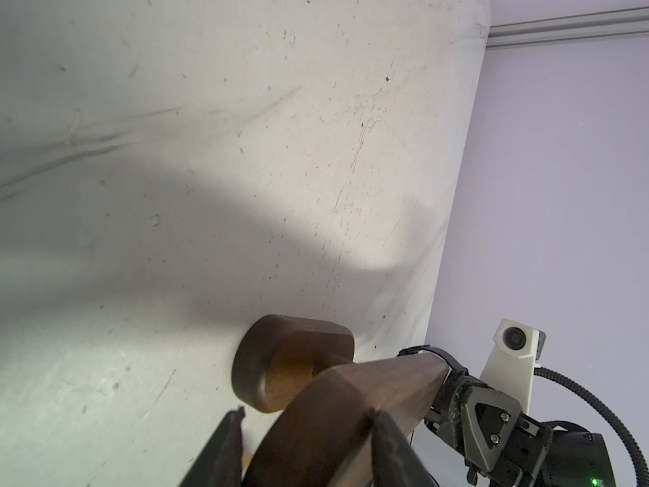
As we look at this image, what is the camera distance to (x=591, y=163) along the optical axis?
0.620 meters

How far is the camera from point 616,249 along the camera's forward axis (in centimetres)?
59.9

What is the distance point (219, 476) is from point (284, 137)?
146 mm

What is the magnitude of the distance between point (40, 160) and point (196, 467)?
0.085 metres

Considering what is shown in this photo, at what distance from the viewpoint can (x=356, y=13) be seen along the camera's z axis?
21.4 centimetres

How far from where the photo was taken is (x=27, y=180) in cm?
8.4

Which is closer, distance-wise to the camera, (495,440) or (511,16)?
(495,440)

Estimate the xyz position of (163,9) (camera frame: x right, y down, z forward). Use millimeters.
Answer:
(-54, -73, 107)

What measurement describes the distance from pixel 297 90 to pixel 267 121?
0.029 m

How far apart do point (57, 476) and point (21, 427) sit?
2.4cm

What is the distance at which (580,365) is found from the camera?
24.29 inches

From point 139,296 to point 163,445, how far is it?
0.228 ft

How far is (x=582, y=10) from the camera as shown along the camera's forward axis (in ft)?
1.981

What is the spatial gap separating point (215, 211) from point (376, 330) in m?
0.286

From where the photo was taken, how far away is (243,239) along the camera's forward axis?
6.32 inches

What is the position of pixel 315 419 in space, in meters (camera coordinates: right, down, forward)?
(-0.003, 0.045, 0.087)

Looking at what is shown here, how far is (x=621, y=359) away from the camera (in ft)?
1.937

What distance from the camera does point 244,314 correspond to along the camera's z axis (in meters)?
0.172

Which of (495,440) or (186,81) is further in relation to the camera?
(495,440)

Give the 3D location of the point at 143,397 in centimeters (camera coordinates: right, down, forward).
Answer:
(-7.4, 5.8, 12.7)

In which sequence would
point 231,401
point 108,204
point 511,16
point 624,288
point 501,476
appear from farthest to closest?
point 511,16, point 624,288, point 501,476, point 231,401, point 108,204

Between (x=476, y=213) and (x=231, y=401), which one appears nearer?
(x=231, y=401)

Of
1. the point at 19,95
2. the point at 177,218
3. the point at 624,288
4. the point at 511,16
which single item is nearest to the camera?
the point at 19,95
